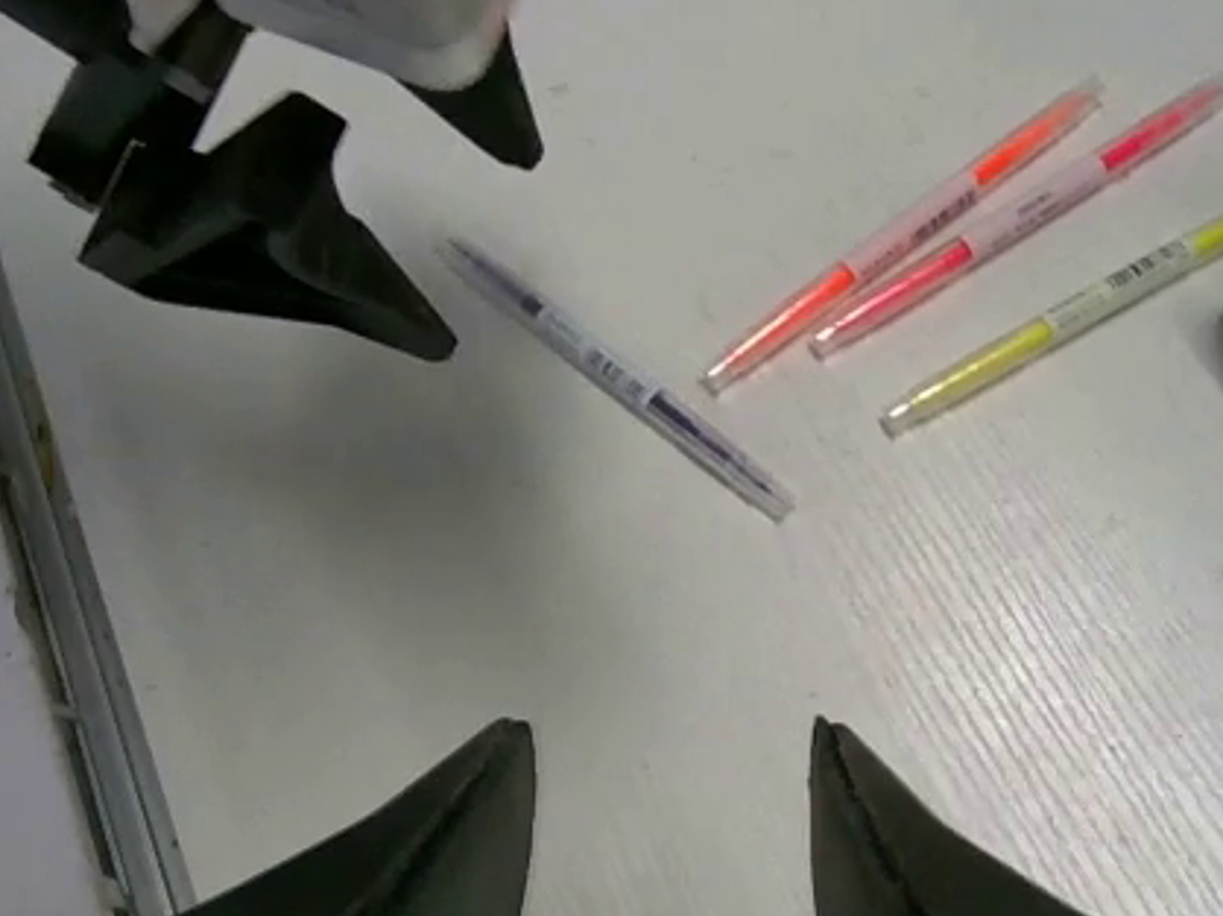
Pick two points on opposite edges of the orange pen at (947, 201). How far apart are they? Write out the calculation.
Physical size ≈ 15.6 cm
Opposite edges: (705, 384), (1100, 87)
Size in the image = √((1100 − 705)² + (384 − 87)²) = 494 px
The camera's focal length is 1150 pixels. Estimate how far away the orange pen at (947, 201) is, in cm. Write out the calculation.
Depth = focal length × physical size ÷ size in the image = 1150 × 15.6 ÷ 494 = 36.3 cm
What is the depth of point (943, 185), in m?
0.348
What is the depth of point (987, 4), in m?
0.372
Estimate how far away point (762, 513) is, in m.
0.335
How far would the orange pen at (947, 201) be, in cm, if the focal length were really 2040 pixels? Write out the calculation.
Depth = focal length × physical size ÷ size in the image = 2040 × 15.6 ÷ 494 = 64.4 cm
